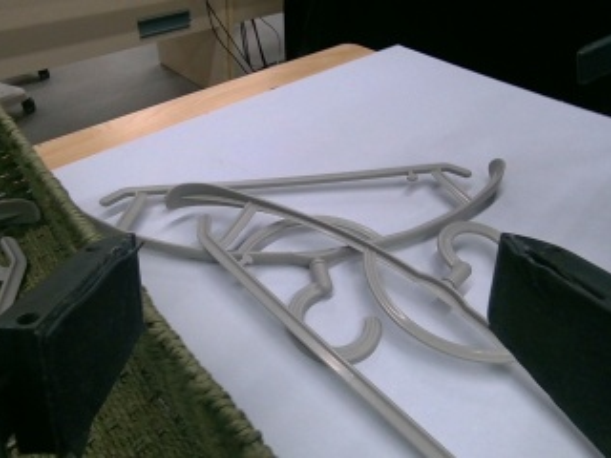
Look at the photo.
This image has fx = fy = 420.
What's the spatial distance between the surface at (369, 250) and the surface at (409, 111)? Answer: Around 28.2cm, point to point.
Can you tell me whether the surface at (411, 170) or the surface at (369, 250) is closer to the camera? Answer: The surface at (369, 250) is in front.
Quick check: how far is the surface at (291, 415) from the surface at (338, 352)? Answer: Approximately 5.1cm.
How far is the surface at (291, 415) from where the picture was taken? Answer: I'd estimate 24.0cm.
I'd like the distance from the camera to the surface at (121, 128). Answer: It's about 49.4cm away.
